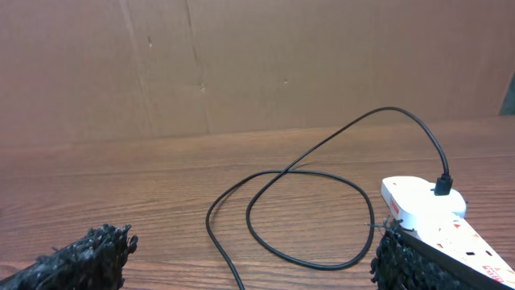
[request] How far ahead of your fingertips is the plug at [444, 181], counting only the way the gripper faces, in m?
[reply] 0.165 m
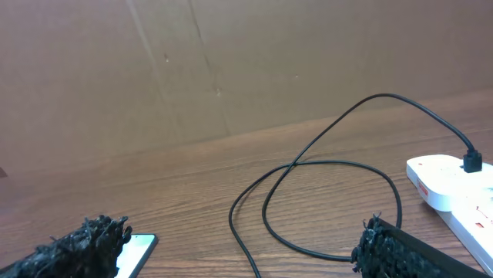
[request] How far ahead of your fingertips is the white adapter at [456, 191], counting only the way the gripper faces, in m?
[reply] 0.136 m
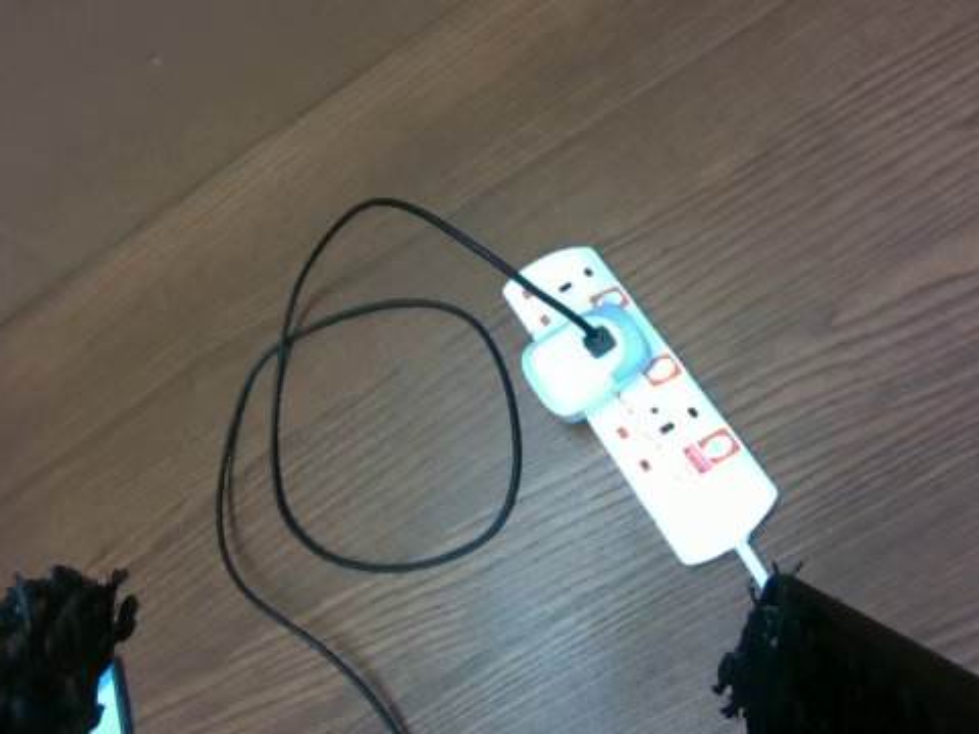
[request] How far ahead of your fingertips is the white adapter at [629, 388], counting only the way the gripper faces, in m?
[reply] 0.278 m
